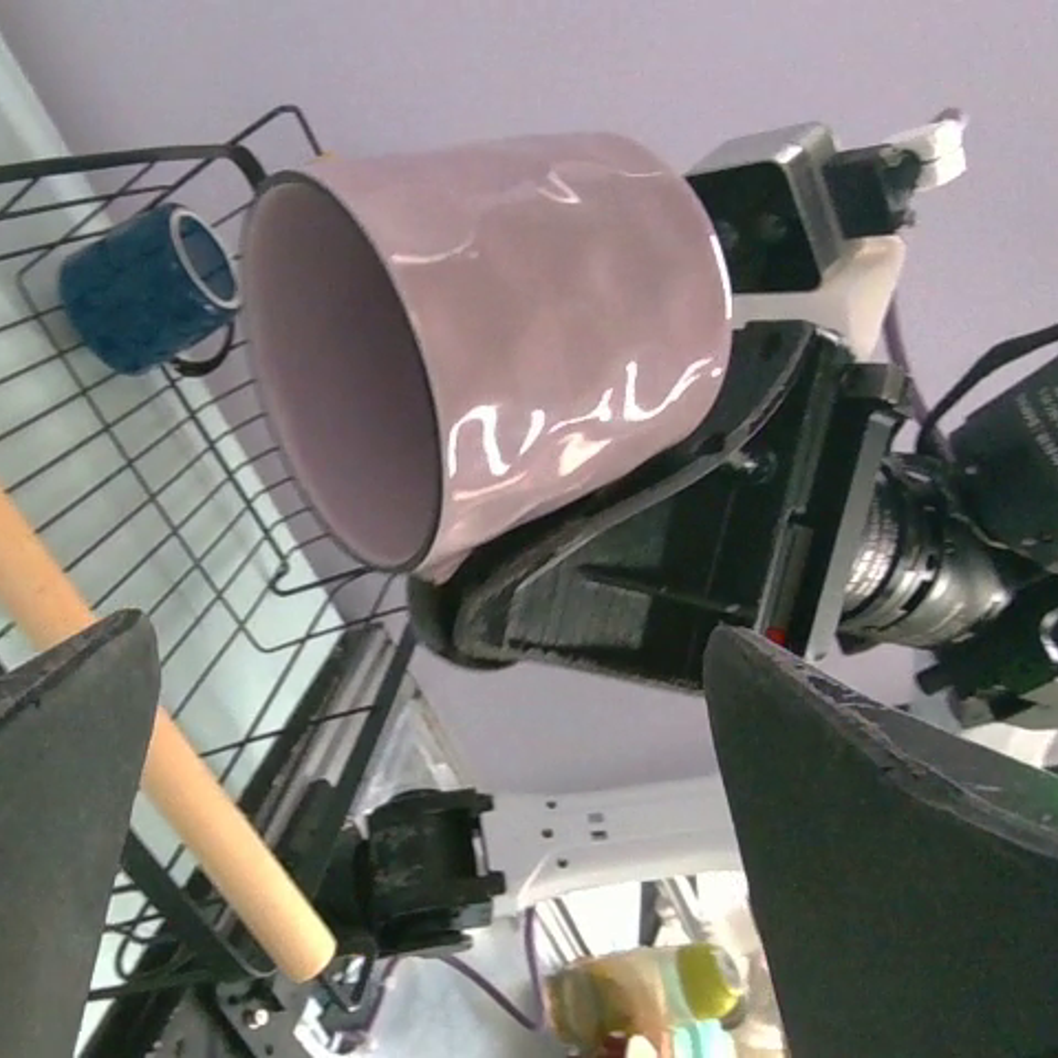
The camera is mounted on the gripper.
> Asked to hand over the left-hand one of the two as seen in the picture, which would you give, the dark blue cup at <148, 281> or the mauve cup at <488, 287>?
the dark blue cup
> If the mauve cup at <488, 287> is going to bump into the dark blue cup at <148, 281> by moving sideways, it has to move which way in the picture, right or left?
left
